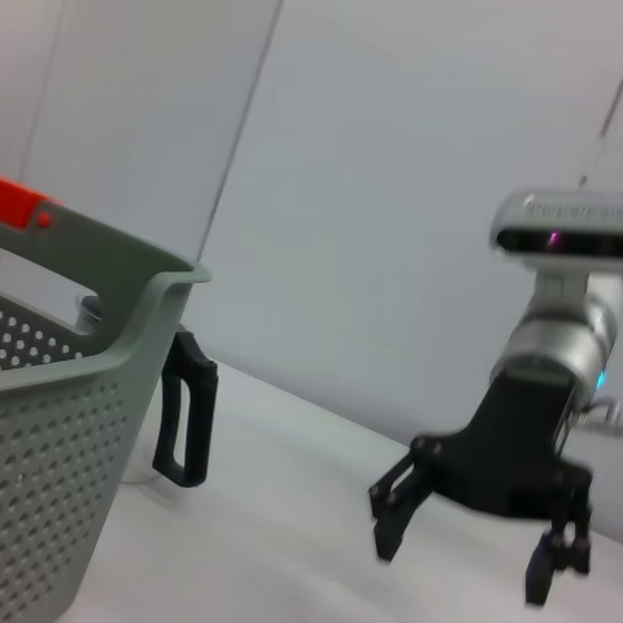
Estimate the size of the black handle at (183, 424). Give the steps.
Real span ≈ 10.6 cm
Endpoints: (177, 484), (194, 337)
Apparent span = √((194 - 177)² + (484 - 337)²) = 148 px
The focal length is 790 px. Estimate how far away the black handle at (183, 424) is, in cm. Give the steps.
Distance from the camera = focal length × real span / apparent span = 790 × 10.6 / 148 = 56.6 cm
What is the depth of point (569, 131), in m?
0.832
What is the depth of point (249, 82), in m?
0.922
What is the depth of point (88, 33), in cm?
63.9
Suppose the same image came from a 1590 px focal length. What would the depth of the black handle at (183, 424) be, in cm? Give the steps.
Distance from the camera = focal length × real span / apparent span = 1590 × 10.6 / 148 = 113.9 cm
